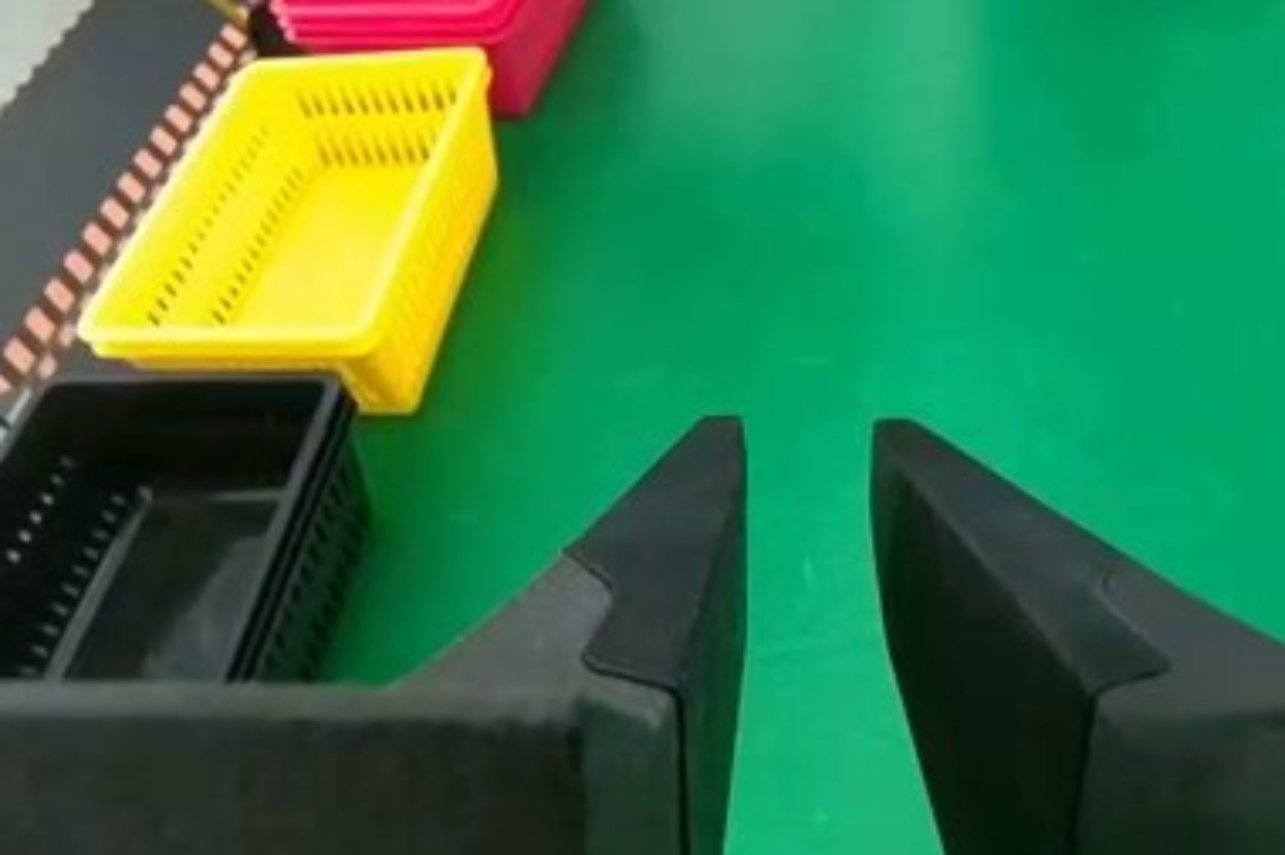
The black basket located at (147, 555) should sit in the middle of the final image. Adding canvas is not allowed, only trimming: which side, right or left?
right
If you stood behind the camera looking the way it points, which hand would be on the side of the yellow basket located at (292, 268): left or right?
left
